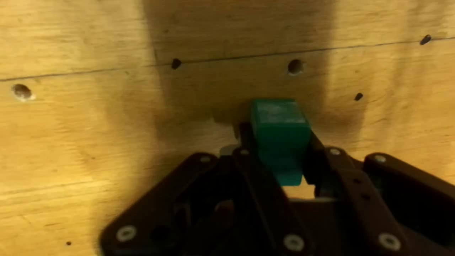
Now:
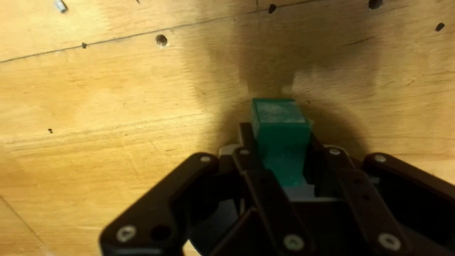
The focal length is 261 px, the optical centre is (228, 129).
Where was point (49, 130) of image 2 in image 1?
out of view
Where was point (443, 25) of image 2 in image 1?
[361, 95]
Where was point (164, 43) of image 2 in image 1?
[27, 95]
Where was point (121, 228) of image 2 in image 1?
on the gripper
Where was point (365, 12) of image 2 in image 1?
[285, 76]
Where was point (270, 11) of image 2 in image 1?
[173, 66]
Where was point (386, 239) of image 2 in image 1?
on the gripper
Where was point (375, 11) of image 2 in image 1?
[295, 77]
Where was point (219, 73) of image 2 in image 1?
[112, 134]
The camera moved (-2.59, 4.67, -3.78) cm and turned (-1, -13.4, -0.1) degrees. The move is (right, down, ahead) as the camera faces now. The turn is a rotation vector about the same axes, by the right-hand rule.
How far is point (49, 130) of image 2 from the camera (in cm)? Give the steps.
Match in image 1: out of view, so can't triangulate
Depth by eye ≈ 27.1 cm
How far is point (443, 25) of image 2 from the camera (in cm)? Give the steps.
Match in image 1: (361, 95)
Lens distortion: small
With the camera's turn undone = (361, 95) rotated by (1, 13.4, 0.1) degrees = (451, 84)
Disparity in y = 84 - 25 = 59 px
Pixels from centre = 84 - 129 = -45 px
Depth = (focal length × move down - pixels from centre × move ahead) / disparity = (261 × 4.67 - (-45) × (-3.78)) / 59 = (1218.87 - 170.1) / 59 = 1048.77 / 59 = 17.8 cm
